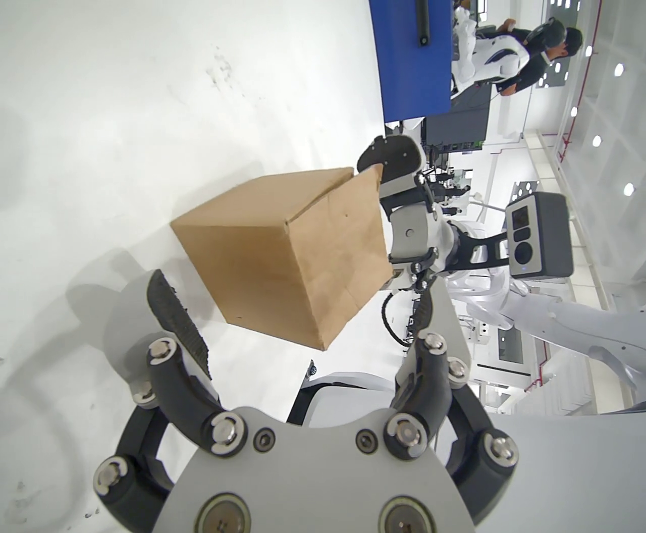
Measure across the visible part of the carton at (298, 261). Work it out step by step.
Physical span ≈ 11.8 cm
Edges: (198, 272), (386, 253)
Span in the image = √((386 - 198)² + (272 - 253)²) = 189 px
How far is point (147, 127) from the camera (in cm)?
11.4
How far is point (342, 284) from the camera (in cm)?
13.1
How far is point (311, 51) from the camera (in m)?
0.234
